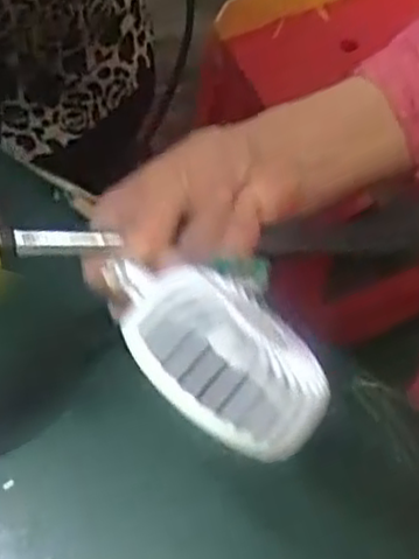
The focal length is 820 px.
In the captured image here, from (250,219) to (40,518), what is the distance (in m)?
0.189

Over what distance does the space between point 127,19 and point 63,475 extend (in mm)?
444

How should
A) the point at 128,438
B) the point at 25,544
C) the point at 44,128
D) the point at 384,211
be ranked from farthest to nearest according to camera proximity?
the point at 44,128 > the point at 384,211 > the point at 128,438 > the point at 25,544

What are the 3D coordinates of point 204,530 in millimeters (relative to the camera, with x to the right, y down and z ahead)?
(-3, 132, 424)

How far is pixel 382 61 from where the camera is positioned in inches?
18.72

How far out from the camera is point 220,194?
1.327ft

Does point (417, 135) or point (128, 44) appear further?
point (128, 44)

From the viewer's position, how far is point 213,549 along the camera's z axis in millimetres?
418

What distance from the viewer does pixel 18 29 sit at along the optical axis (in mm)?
638

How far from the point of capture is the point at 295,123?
1.459ft

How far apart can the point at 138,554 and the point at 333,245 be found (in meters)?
0.257

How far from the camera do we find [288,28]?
102.4cm

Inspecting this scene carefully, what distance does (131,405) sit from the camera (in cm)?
46.7

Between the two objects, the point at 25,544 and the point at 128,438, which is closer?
the point at 25,544

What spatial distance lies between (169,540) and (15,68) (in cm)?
41.0

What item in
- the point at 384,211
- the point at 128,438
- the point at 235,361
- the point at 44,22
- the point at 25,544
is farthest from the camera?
the point at 44,22

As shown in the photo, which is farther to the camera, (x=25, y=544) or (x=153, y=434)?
(x=153, y=434)

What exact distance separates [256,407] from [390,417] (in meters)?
0.168

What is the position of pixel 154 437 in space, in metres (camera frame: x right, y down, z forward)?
(-0.031, 0.089, 0.457)

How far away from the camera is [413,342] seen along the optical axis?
0.669 m

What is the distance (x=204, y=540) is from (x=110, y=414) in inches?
3.59

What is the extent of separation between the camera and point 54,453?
44.5cm

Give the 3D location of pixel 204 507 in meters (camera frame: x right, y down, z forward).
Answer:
(-0.003, 0.123, 0.434)
